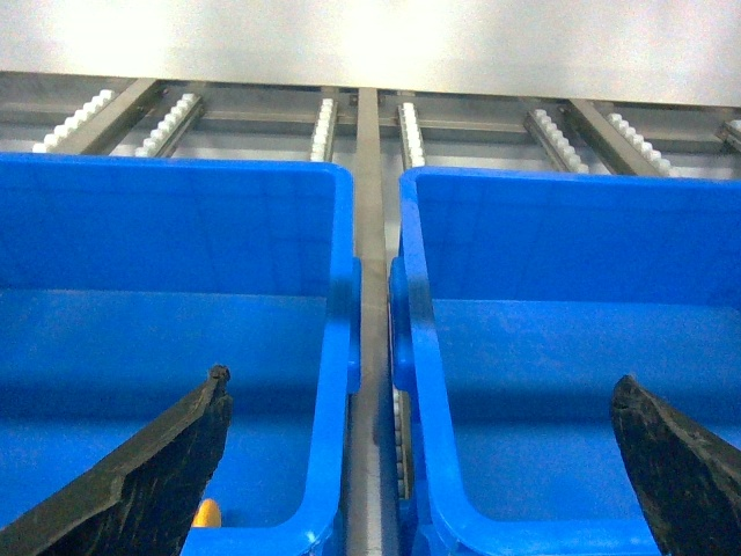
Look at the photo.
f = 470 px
how far do the fingers have to go forward to get to the glossy round yellow button at (210,514)
No need to be exact.
Close to 121 mm.
For alignment with the glossy round yellow button at (210,514), what lateral step should the arm take? No need to be exact.
It comes to 127 mm to the left.
Is it an upward or downward move in the gripper's image to point at the glossy round yellow button at (210,514)?
Down, toward the glossy round yellow button at (210,514).
